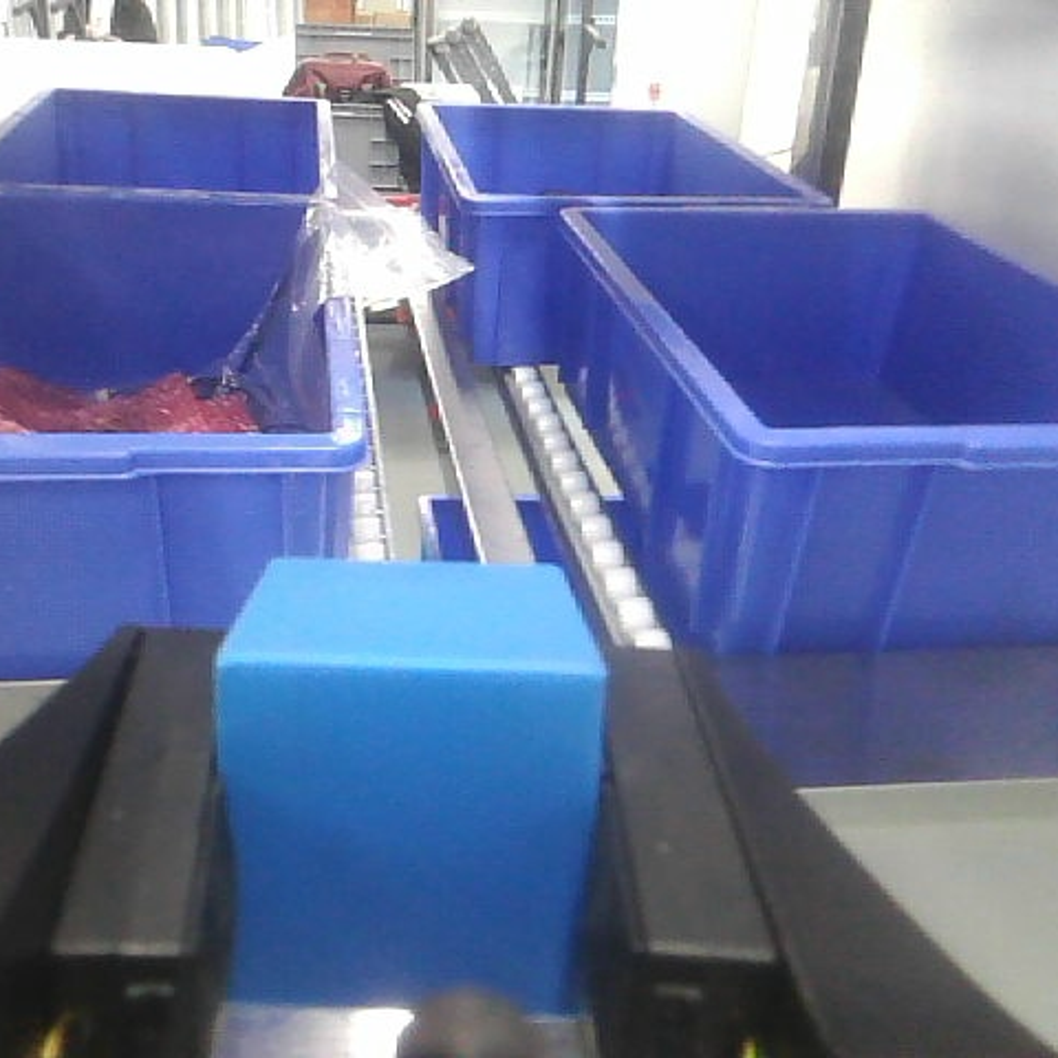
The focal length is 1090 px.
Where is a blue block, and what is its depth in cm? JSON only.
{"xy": [411, 706], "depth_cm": 9.1}
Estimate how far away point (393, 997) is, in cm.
10.7
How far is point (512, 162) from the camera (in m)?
1.329
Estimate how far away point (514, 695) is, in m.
0.090
